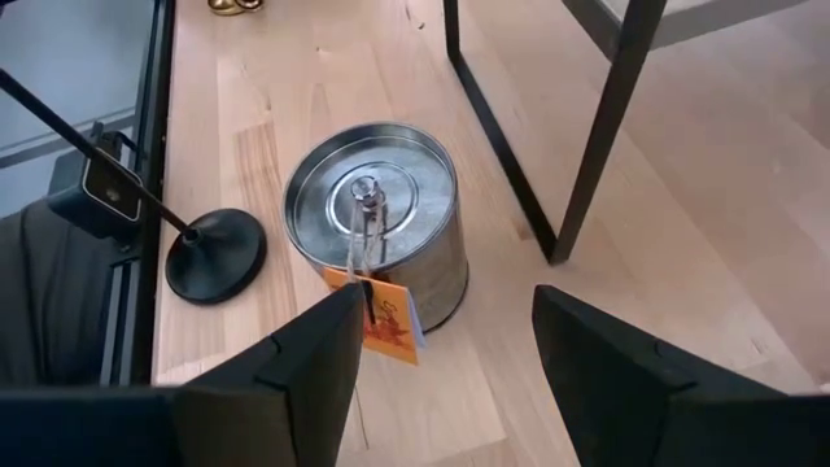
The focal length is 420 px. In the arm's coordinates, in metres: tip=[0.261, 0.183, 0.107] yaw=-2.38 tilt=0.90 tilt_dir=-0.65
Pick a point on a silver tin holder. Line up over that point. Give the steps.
Silver tin holder: at (376, 222)
Going straight down, the gripper lands at: (482, 387)
Error right in the picture ≈ -0.034 m
Error up in the picture ≈ 0.050 m
Picture right, in the arm's axes = (cos(yaw), sin(yaw)) = (cos(-2.38), sin(-2.38)) = (-0.724, -0.690)
Picture up, in the arm's axes = (-sin(yaw), cos(yaw)) = (0.690, -0.724)
Move = error right × picture right + error up × picture up = -0.034 × (-0.724, -0.690) + 0.050 × (0.690, -0.724) = (0.059, -0.013) m
Target = tip + move = (0.261, 0.183) + (0.059, -0.013) = (0.320, 0.170) m
Length of the move = √(0.059² + (-0.013)²) = 0.060 m
Lined up already (within 0.02 m)? 0.060 ≥ 0.02, so no
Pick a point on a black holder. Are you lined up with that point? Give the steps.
Black holder: at (213, 253)
Going straight down, the gripper lands at: (482, 387)
Error right in the picture ≈ -0.163 m
Error up in the picture ≈ 0.083 m
Picture right, in the arm's axes = (cos(yaw), sin(yaw)) = (cos(-2.38), sin(-2.38)) = (-0.724, -0.690)
Picture up, in the arm's axes = (-sin(yaw), cos(yaw)) = (0.690, -0.724)
Move = error right × picture right + error up × picture up = -0.163 × (-0.724, -0.690) + 0.083 × (0.690, -0.724) = (0.175, 0.052) m
Target = tip + move = (0.261, 0.183) + (0.175, 0.052) = (0.436, 0.235) m
Length of the move = √(0.175² + 0.052²) = 0.183 m
Lined up (within 0.02 m)? 0.183 ≥ 0.02, so no
